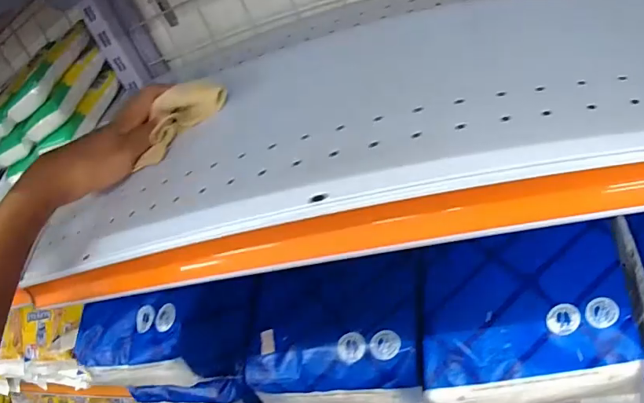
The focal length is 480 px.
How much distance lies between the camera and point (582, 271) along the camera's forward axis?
313 mm

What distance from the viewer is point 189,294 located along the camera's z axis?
0.361m

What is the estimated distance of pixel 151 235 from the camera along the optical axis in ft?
1.036

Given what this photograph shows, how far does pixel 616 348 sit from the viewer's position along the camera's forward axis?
0.271 meters

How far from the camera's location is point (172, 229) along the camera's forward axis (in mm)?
308

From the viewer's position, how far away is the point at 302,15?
50.9cm

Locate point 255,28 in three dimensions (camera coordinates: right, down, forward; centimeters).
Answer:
(-8.7, -19.8, 53.4)

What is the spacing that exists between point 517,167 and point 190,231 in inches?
7.73

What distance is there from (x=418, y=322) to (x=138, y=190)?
0.244 meters

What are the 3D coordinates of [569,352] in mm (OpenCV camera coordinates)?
(167, 104, 288)

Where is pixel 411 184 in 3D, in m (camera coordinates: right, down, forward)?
(0.045, -0.009, 0.239)

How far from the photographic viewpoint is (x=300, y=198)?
0.268 meters

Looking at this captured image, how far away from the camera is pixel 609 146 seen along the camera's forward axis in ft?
0.661

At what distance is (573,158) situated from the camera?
206 millimetres
